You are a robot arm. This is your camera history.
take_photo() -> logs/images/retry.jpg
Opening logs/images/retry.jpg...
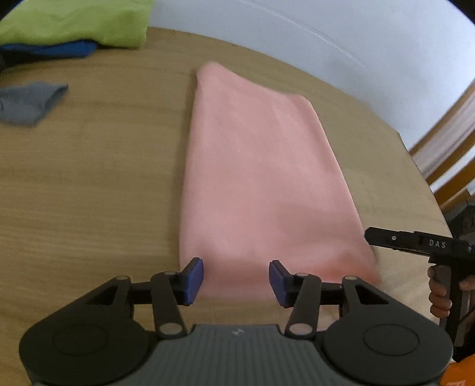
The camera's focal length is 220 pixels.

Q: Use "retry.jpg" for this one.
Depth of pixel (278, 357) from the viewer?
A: Close to 1.8 in.
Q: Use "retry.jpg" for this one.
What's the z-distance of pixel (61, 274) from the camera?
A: It's 4.9 in away.
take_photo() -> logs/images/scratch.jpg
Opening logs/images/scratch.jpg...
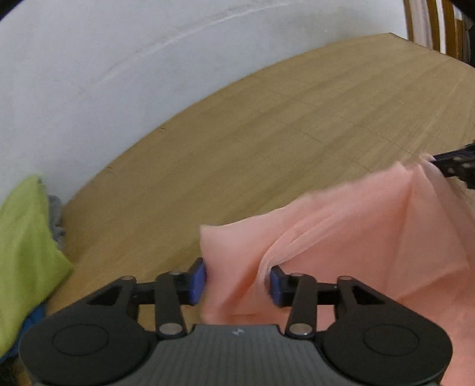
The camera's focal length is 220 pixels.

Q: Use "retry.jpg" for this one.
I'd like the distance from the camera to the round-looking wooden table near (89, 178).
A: Looks like 6.7 in.
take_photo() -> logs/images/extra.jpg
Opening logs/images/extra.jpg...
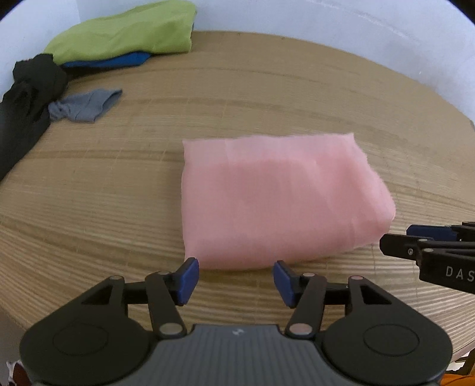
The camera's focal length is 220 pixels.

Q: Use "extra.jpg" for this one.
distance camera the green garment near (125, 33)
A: About 15.2 in from the camera.
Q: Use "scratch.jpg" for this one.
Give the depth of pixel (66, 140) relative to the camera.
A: Close to 12.7 in.
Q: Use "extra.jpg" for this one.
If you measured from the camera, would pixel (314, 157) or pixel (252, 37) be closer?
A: That would be pixel (314, 157).
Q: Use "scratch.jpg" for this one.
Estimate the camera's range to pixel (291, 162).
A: Somewhere near 10.6 in.
